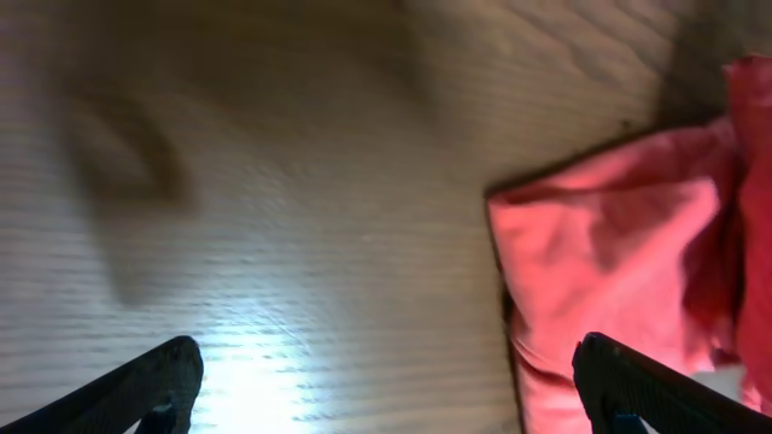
Query: Is the gripper to the left of the cloth near column 620, row 240 in the image?
(A) Yes
(B) No
Result: A
Query: How far should the end effector advance along its axis to be level with the cloth near column 620, row 240?
(A) 0.100 metres
(B) 0.063 metres
Result: A
